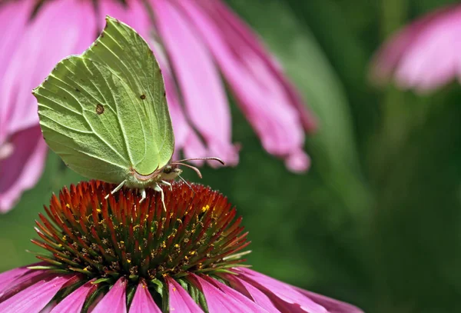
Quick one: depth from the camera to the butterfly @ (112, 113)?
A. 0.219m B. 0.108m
A.

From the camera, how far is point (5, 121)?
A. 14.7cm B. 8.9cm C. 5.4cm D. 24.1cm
D.

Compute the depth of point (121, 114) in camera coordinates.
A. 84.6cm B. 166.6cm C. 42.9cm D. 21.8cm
D.

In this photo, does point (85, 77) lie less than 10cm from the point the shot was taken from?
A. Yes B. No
B.

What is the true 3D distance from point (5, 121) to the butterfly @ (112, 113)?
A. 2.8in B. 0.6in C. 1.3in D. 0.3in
C.

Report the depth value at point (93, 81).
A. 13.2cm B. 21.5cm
B.

